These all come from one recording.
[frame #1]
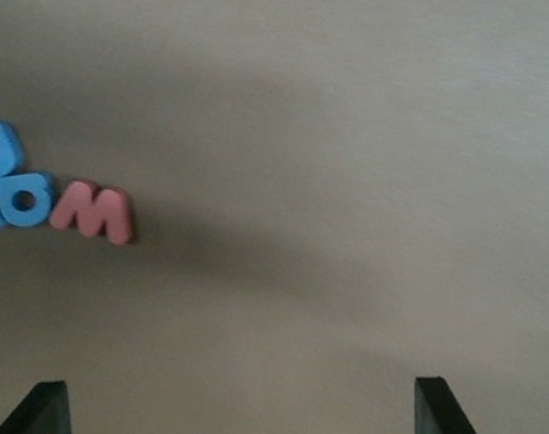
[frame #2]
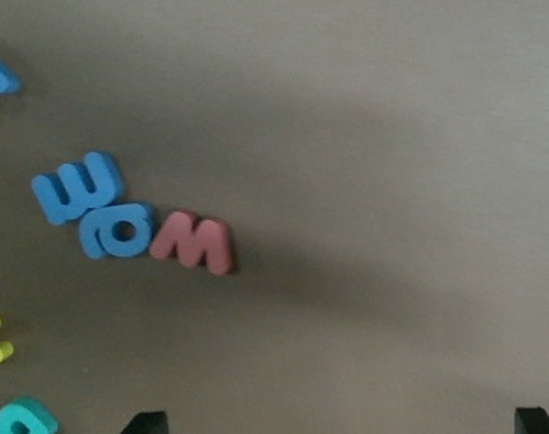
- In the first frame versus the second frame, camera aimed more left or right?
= right
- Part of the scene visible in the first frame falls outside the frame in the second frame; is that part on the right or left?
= right
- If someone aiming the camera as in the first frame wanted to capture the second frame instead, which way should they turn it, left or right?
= left
